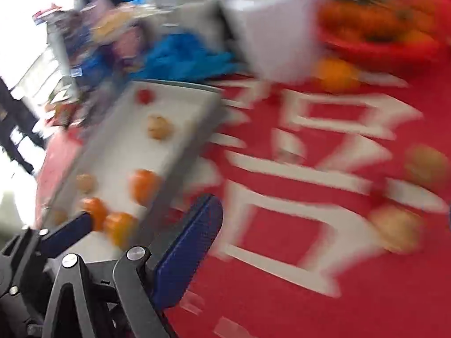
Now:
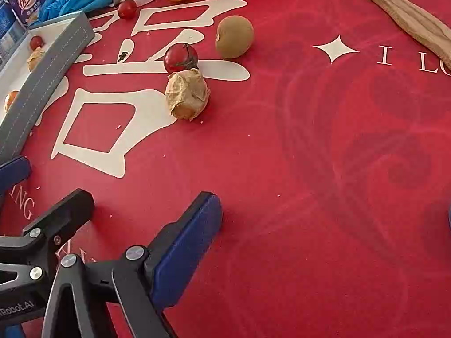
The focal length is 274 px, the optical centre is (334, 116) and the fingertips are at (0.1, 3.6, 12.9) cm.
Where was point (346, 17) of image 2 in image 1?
out of view
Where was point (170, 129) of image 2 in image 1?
[380, 256]
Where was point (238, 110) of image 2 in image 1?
[449, 247]
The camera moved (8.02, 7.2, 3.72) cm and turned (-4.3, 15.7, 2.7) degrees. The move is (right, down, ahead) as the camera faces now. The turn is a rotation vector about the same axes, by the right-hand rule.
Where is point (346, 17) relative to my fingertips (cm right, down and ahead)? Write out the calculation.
In image 1: out of view, so can't triangulate
Estimated depth ≈ 19.9 cm
Right of the camera ≈ 0.9 cm
Down from the camera ≈ -7.6 cm
Offset = (right, down, depth) - fingertips = (0.9, -7.6, 19.9) - (0.1, 3.6, 12.9) = (0.8, -11.2, 7.0) cm
Is that point where the fingertips would close? no
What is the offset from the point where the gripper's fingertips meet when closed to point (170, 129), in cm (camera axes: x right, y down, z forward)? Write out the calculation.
In image 1: (380, 256)
Lens distortion: too large to triangulate
Estimated depth ≈ 13.7 cm
Right of the camera ≈ -9.4 cm
Down from the camera ≈ 0.8 cm
Offset = (right, down, depth) - fingertips = (-9.4, 0.8, 13.7) - (0.1, 3.6, 12.9) = (-9.5, -2.8, 0.8) cm
Is that point where the fingertips would close? no
